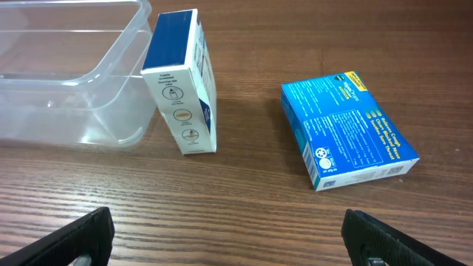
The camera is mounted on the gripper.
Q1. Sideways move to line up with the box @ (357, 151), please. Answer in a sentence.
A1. The left-right offset of the box @ (357, 151) with respect to the end effector is 10.0 cm to the right.

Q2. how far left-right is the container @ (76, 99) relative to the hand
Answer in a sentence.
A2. The left/right gap between the gripper fingers and the container @ (76, 99) measures 12.6 cm to the left.

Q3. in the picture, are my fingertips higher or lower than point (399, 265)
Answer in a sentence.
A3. In the picture, the fingertips appear higher than point (399, 265).

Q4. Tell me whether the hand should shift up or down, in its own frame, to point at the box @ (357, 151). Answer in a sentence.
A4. In the gripper's frame, the vertical direction toward the box @ (357, 151) is down.

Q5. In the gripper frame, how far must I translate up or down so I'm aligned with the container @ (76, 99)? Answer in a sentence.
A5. The gripper's vertical error to the container @ (76, 99), expressed in its own frame, is 1.6 cm up.

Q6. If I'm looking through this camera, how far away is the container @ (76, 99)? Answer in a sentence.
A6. The picture puts the container @ (76, 99) at a depth of 18.9 cm.

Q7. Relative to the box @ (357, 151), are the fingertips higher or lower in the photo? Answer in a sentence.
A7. The fingertips are lower in the photo.

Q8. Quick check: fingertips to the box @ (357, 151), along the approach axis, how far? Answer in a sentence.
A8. The gripper's remaining advance to be level with the box @ (357, 151) is 10.0 cm.

